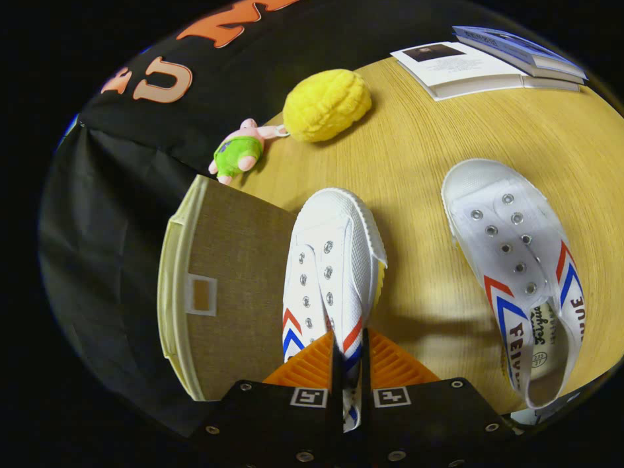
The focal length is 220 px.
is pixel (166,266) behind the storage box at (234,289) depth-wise Yes.
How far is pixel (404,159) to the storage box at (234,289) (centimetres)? 24.7 cm.
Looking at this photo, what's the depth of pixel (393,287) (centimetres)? 19.8 cm.
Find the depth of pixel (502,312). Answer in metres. 0.086 m.
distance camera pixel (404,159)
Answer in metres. 0.227 m.
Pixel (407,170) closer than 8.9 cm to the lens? No.
